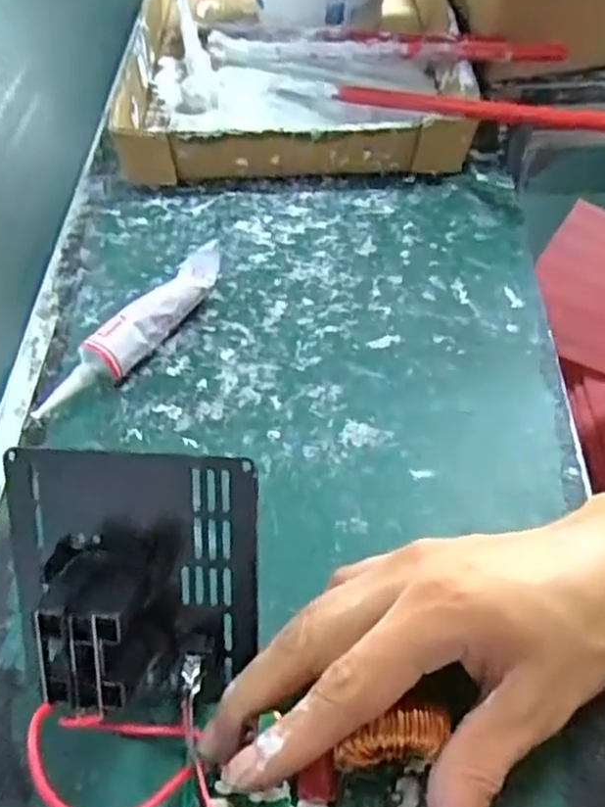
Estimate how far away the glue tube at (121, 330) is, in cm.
36.9
